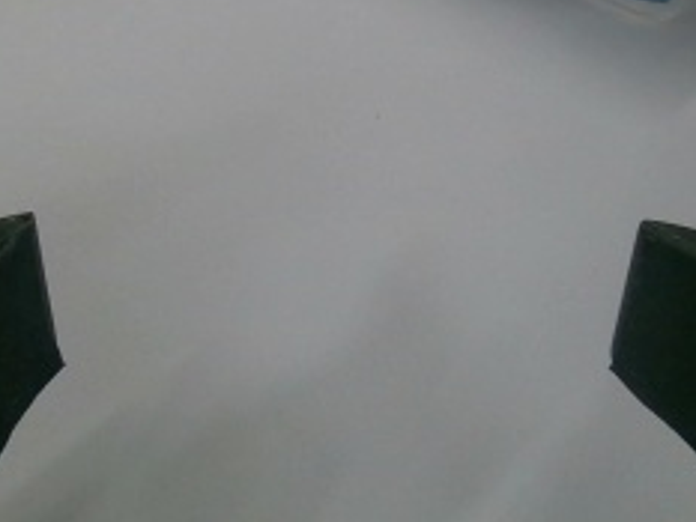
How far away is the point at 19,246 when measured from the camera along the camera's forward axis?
8.5cm

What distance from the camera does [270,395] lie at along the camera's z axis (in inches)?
5.29

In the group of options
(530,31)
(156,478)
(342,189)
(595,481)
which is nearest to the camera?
(156,478)

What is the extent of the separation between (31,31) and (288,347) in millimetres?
118

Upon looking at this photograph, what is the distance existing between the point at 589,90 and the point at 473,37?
0.135 ft

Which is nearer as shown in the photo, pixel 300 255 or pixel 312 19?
pixel 300 255

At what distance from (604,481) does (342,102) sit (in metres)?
0.117

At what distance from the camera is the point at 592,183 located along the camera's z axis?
19.3cm

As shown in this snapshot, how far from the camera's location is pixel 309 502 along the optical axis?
0.408 ft

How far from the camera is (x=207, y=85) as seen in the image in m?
0.179

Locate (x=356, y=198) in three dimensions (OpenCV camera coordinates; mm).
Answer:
(2, -16, 169)

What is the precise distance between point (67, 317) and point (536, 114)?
148 mm

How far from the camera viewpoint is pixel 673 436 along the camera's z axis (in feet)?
0.500

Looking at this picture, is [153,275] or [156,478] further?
[153,275]

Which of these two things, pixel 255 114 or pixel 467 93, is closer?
pixel 255 114

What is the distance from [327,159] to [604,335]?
82 millimetres

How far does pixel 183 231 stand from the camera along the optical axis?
5.96 inches

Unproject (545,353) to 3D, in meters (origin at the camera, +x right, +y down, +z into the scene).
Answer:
(0.046, 0.022, 0.157)

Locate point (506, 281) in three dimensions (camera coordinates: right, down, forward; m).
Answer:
(0.039, 0.005, 0.166)

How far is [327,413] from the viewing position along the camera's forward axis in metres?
0.135

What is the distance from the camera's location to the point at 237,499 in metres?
0.121

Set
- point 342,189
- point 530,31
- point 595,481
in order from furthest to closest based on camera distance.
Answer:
point 530,31 > point 342,189 > point 595,481

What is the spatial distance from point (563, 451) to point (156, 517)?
0.282 ft
